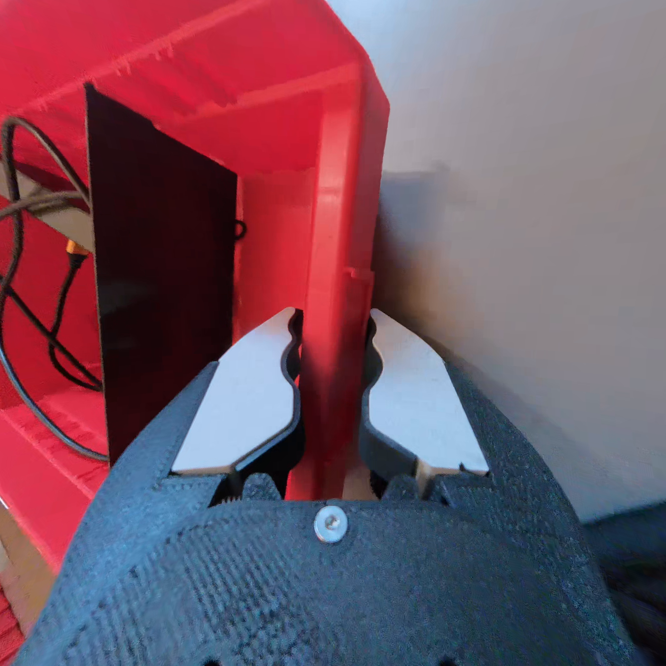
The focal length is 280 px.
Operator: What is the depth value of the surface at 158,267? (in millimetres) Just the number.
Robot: 132
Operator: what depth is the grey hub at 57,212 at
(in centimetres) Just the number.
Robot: 15.9
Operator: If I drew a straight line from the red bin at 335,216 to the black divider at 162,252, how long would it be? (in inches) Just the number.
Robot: 3.6
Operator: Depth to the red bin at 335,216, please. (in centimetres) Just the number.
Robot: 9.1
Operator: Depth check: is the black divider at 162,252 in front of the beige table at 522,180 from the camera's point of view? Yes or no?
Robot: No
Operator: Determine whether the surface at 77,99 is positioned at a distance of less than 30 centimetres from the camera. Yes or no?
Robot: Yes
